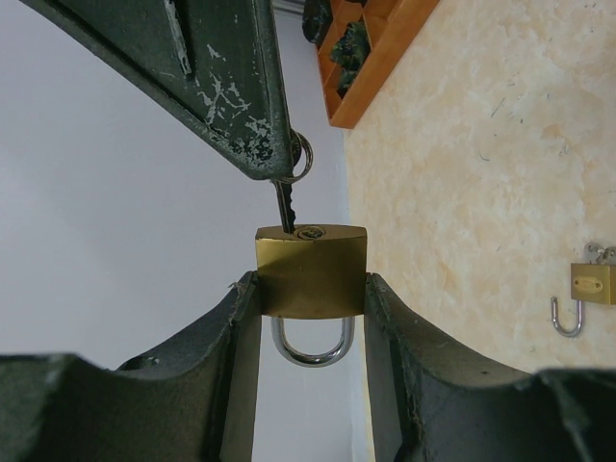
I want to know how far the spot at pixel column 313, row 51 is from the camera.
(A) 851 mm (B) 1859 mm (C) 390 mm

A

The spot at pixel column 518, row 75 — depth?
(A) 90 mm (B) 422 mm (C) 914 mm (D) 194 mm

B

i need the depth for the spot at pixel column 239, row 295
(A) 230 mm (B) 62 mm (C) 32 mm (D) 120 mm

D

How far into the scene is the spot at pixel column 588, row 94, counting from the camera?
(A) 201 mm (B) 350 mm

B

What's the z-distance of the spot at pixel column 484, row 118 from the camera?
(A) 464 mm (B) 744 mm

A

the depth at the spot at pixel column 31, row 324?
(A) 393 mm (B) 597 mm

B

What distance is the spot at pixel column 298, row 144 from the camera at?
(A) 256 mm (B) 120 mm

B

